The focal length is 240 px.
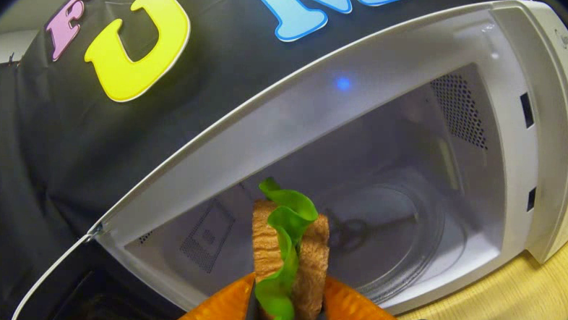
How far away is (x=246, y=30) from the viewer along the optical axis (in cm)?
38.0

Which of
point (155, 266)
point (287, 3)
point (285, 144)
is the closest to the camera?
point (285, 144)

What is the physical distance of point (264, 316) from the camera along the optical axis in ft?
0.278

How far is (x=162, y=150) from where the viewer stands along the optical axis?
1.506 ft

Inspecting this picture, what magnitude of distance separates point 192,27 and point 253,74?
7.49 inches

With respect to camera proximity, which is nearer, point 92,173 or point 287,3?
point 287,3

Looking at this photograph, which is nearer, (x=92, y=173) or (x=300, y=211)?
(x=300, y=211)

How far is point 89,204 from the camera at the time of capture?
494 mm

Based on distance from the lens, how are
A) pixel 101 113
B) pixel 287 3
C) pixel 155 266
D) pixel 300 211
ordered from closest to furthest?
pixel 300 211 → pixel 155 266 → pixel 287 3 → pixel 101 113

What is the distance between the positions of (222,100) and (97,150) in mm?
390

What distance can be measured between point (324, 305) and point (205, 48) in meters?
0.482

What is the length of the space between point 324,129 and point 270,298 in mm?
86

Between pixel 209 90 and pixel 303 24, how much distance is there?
233 mm

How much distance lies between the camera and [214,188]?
9.8 centimetres

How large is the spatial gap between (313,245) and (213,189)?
56 mm

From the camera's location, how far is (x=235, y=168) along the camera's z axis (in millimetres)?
94

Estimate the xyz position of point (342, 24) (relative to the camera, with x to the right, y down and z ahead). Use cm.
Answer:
(10.9, -29.2, 36.1)

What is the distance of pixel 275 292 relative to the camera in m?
0.089

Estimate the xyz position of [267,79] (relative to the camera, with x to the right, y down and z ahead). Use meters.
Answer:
(-0.031, -0.169, 0.403)

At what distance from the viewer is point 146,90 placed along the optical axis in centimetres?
41.7

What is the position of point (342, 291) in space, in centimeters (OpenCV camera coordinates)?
(3.2, 7.8, 10.1)

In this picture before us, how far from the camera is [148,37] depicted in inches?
15.19

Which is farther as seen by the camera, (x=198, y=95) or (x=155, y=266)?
(x=198, y=95)
